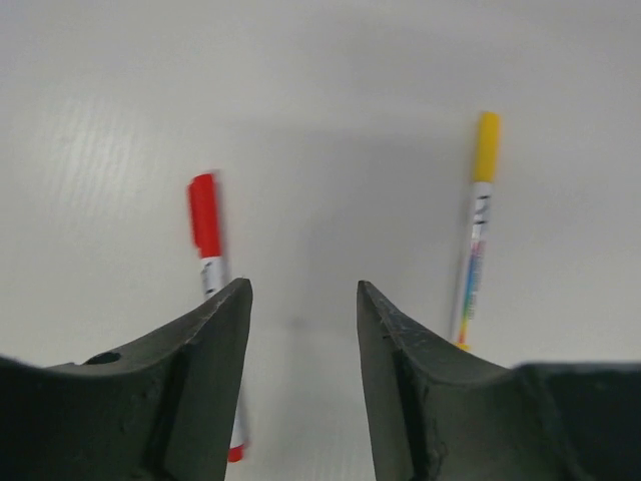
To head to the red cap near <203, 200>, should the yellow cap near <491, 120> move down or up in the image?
Down
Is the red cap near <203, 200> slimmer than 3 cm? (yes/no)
Yes
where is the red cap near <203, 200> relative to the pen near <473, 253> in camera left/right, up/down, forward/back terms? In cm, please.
Left 14.6 cm, up 2.7 cm, back 2.4 cm
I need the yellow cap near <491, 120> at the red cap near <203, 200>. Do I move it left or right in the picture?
Left
